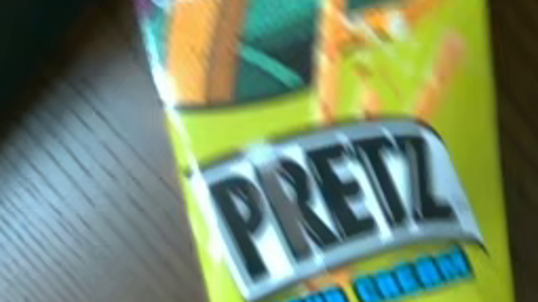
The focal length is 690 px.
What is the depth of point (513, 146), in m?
0.178
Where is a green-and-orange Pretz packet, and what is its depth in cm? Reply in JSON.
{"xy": [319, 26], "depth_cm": 15.1}
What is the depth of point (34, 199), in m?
0.212
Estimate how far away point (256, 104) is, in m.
0.159
